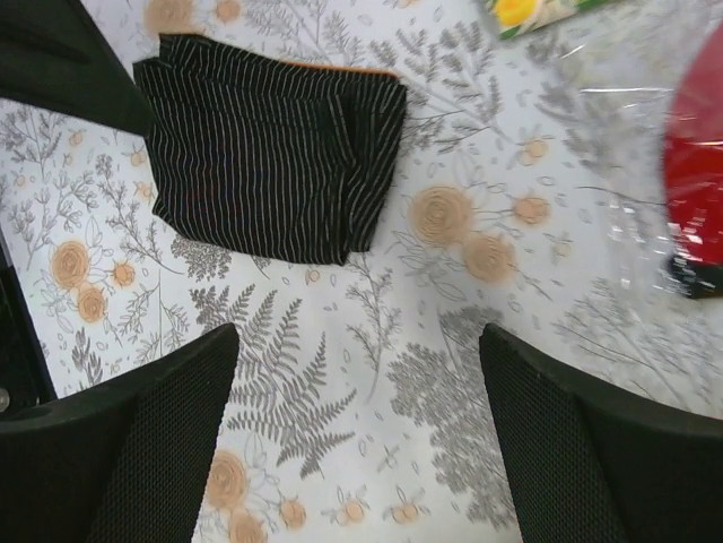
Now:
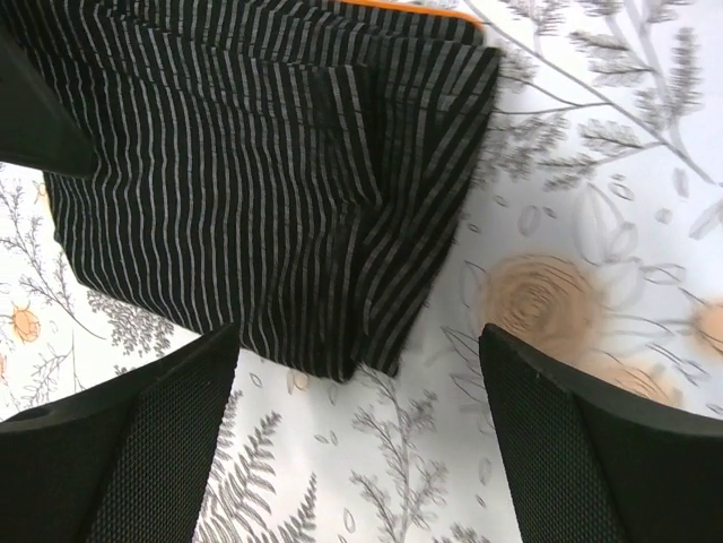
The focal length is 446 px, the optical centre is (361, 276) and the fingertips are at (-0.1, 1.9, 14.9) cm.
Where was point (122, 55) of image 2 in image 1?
[210, 100]
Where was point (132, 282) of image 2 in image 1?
[212, 223]
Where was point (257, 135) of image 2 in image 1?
[286, 137]
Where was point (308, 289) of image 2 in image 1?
[318, 214]
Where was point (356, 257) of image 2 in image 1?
[344, 190]
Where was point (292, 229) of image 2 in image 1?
[306, 185]
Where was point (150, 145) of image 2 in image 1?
[224, 146]
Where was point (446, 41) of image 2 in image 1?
[381, 82]
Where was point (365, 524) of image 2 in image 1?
[356, 355]
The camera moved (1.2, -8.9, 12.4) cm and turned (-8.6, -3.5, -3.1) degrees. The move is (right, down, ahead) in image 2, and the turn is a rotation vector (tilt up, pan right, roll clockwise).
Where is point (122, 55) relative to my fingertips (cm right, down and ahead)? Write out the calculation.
In image 1: (210, 100)
Lens distortion: small
Corrected for the turn = (210, 100) rotated by (8.6, 3.5, 3.1) degrees = (242, 13)
Disparity in x = 242 - 122 = 120 px
Pixels from centre = 242 - 361 = -119 px
Depth = (focal length * move right - pixels from centre * move ahead) / disparity = (446 * 1.2 - (-119) * 12.4) / 120 = (535.2 - (-1475.6)) / 120 = 2010.8 / 120 = 16.8 cm
Right of the camera: about -9.2 cm
Down from the camera: about -8.4 cm
Offset = (right, down, depth) - fingertips = (-9.2, -8.4, 16.8) - (-0.1, 1.9, 14.9) = (-9.1, -10.3, 1.9) cm
Between the fingers? no
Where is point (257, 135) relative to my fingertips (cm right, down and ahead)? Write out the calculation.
In image 1: (286, 137)
Lens distortion: small
Corrected for the turn = (286, 137) rotated by (8.6, 3.5, 3.1) degrees = (320, 57)
Disparity in y = 57 - 135 = -78 px
Pixels from centre = 57 - 276 = -219 px
Depth = (focal length * move down - pixels from centre * move ahead) / disparity = (446 * (-8.9) - (-219) * 12.4) / (-78) = (-3969.4 - (-2715.6)) / (-78) = -1253.8 / (-78) = 16.1 cm
Right of the camera = (x - centre x) * depth / focal length = (257 - 361) * 16.1 / 446 = -3.8 cm
Down from the camera = (y - centre y) * depth / focal length = (135 - 276) * 16.1 / 446 = -5.1 cm
Offset = (right, down, depth) - fingertips = (-3.8, -5.1, 16.1) - (-0.1, 1.9, 14.9) = (-3.7, -7.0, 1.2) cm
Between the fingers? no
